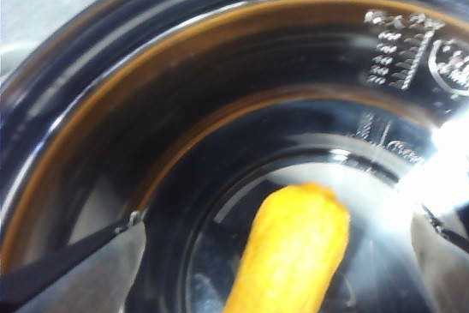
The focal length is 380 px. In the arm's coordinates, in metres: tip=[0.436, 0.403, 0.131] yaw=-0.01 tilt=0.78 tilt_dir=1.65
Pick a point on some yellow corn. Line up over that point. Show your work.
Yellow corn: pixel (291, 262)
Spot straight below the gripper: (283, 234)
Error right in the image ≈ 0.003 m
Error up in the image ≈ -0.010 m
Image right, in the arm's axes = (cos(yaw), sin(yaw)) = (cos(-0.01), sin(-0.01)) = (1.000, -0.010)
Image up, in the arm's axes = (-sin(yaw), cos(yaw)) = (0.010, 1.000)
Move = error right * image right + error up * image up = 0.003 * (1.000, -0.010) + (-0.010) * (0.010, 1.000) = (0.003, -0.010) m
New position = tip + move = (0.436, 0.403) + (0.003, -0.010) = (0.439, 0.393) m
Length of the move = sqrt(0.003^2 + (-0.010)^2) = 0.010 m
Lined up before moving (within 0.02 m)? 0.010 < 0.02, so yes
